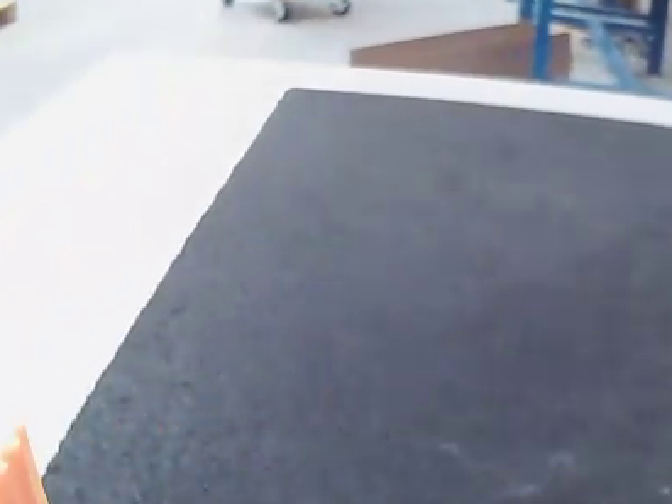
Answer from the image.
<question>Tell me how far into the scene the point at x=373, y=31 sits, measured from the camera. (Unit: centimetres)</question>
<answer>Roughly 485.4 centimetres.</answer>
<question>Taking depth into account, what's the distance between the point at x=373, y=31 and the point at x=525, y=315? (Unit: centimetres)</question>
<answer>Looks like 446.8 centimetres.</answer>
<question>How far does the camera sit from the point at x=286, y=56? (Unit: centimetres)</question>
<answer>It's 432.2 centimetres away.</answer>
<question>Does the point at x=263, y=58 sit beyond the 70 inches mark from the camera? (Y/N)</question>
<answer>Y</answer>
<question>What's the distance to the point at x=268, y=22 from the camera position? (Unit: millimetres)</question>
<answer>Its depth is about 4979 millimetres.</answer>
